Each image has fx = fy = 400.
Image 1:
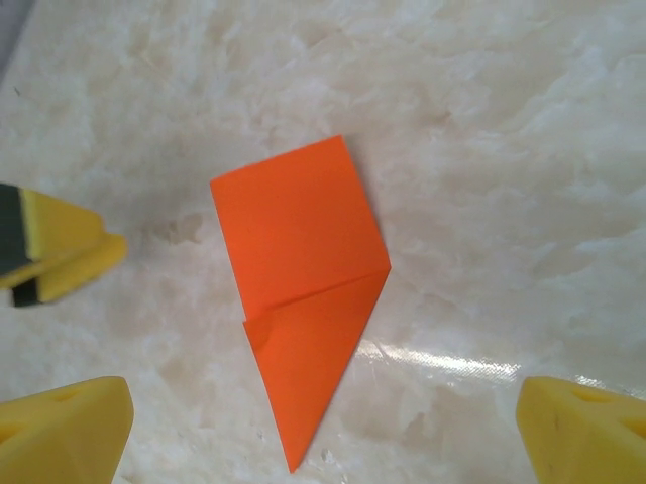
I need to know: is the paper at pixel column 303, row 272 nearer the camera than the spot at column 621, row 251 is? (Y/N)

N

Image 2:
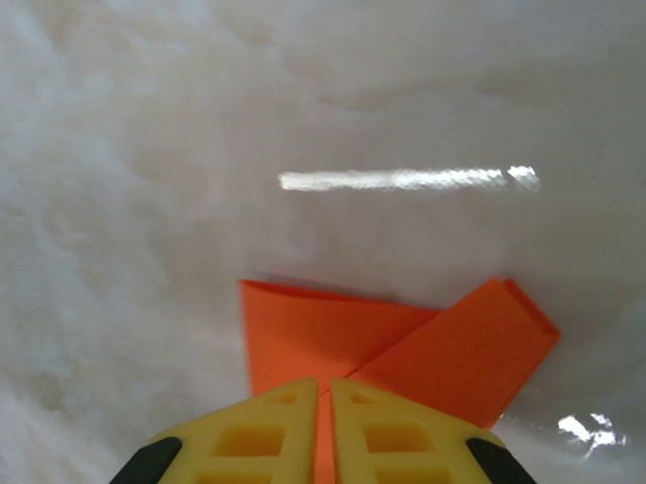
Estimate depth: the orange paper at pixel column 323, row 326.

~4.0 inches

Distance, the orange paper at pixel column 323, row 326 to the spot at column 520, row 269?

~1.9 inches

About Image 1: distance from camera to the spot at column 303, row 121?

~12.0 inches

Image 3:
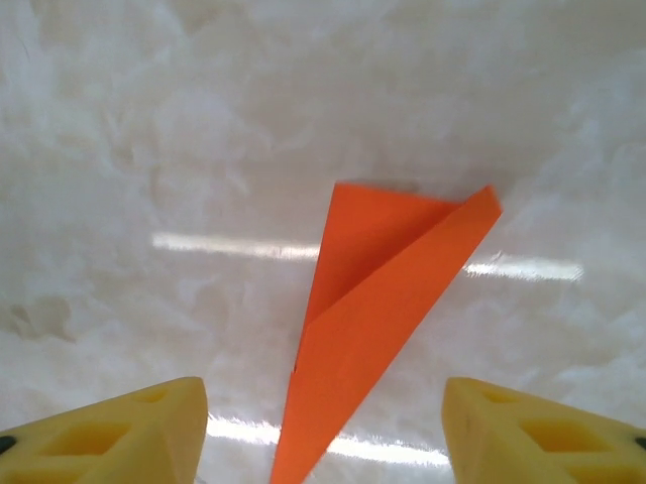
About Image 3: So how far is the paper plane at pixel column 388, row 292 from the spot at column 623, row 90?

~5.5 inches

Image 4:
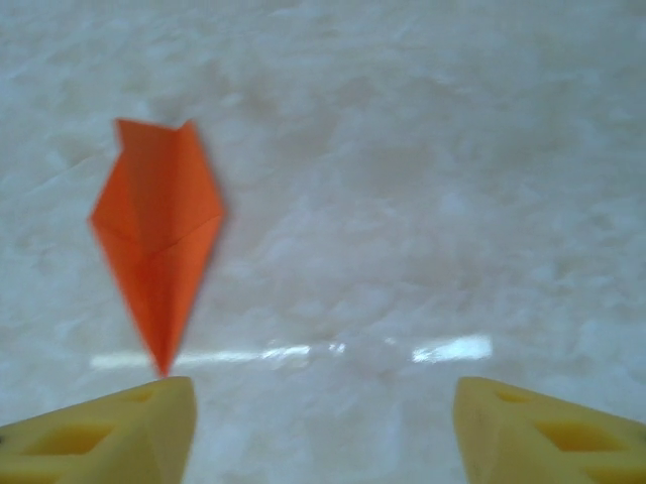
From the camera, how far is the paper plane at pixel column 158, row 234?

~12.0 inches

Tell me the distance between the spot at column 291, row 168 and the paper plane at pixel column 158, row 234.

~4.6 inches

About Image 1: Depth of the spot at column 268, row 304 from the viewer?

~9.5 inches

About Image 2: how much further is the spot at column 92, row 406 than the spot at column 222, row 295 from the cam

~2.7 inches

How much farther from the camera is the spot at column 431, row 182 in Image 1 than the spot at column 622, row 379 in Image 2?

6.6 inches

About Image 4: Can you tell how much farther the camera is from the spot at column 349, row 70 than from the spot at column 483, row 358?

~2.1 inches

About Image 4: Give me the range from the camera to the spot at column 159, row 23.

~13.8 inches

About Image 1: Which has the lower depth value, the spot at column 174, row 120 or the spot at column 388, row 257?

The spot at column 388, row 257

